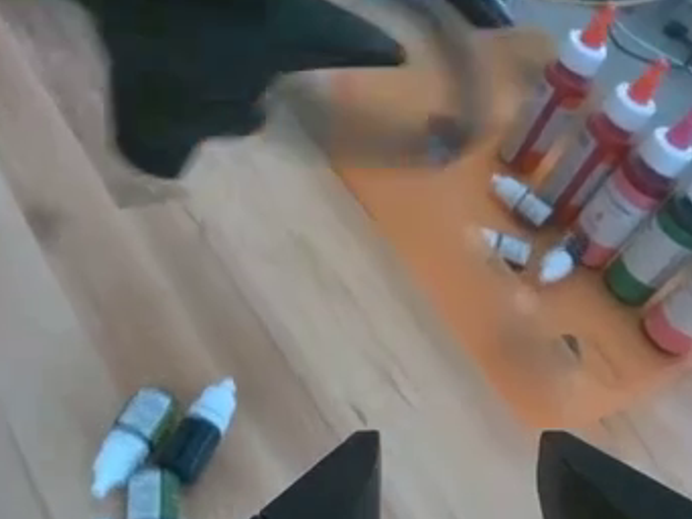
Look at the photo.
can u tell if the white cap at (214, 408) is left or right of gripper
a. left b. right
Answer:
a
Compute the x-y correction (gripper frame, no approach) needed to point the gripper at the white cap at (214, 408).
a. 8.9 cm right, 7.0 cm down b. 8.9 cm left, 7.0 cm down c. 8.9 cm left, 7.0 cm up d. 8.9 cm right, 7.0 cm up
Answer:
b
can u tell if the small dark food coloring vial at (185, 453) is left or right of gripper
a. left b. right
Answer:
a
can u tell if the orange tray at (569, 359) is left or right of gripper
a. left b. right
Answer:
b
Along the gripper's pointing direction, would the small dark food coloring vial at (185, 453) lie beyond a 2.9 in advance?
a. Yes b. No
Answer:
a
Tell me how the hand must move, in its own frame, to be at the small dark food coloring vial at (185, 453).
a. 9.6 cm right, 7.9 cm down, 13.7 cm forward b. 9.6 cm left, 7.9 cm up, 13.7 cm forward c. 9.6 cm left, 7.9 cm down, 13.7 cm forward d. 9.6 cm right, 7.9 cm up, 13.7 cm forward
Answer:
c
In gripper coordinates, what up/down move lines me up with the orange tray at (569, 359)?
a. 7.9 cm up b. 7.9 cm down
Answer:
b
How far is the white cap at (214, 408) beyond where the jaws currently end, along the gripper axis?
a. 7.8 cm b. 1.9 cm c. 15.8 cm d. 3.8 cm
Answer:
c
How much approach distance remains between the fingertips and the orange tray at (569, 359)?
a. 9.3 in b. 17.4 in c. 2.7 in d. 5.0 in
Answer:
a
